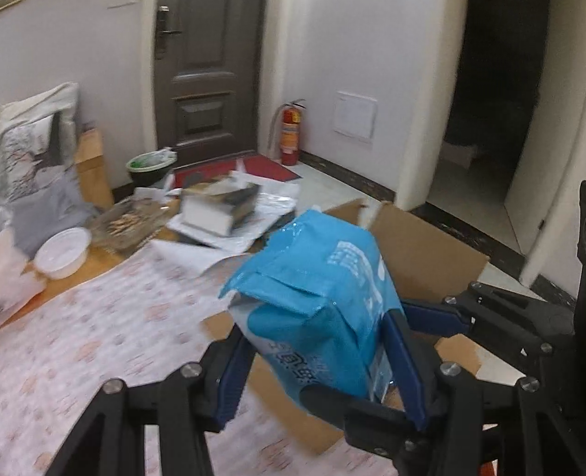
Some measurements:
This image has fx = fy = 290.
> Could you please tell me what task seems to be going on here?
The gripper seems to be moving a blue and white package into or out of an open cardboard box.
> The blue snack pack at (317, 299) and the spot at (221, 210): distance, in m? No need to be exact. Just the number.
0.4
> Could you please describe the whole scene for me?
This is an indoor room with a table covered by a pale floral cloth, with assorted containers and wrapped items toward its far side. Black gripper fingers are in the foreground around a blue and white package, with a cardboard box behind it. In the background there are pale walls, a dark door, a red mat and a red fire extinguisher on the floor.
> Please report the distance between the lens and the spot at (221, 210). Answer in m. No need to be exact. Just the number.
0.5
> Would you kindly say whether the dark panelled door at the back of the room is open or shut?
The dark panelled door at the back is shut.
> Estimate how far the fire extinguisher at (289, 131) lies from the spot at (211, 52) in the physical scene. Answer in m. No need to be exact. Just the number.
0.9
